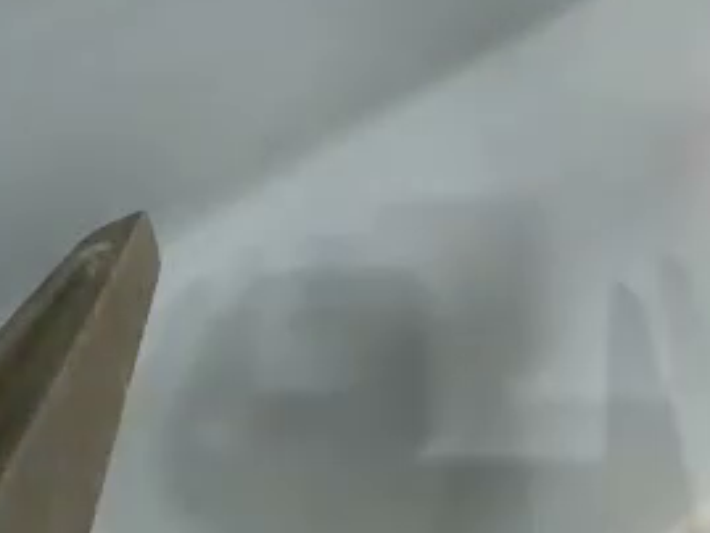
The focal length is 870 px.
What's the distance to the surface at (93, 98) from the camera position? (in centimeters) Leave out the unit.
25.1

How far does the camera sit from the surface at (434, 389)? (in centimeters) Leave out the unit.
20.2

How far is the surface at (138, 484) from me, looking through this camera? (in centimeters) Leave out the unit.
19.9

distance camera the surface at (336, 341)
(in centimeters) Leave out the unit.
21.1

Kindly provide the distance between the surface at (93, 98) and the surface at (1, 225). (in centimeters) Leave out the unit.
4.4

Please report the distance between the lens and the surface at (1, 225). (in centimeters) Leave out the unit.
23.4

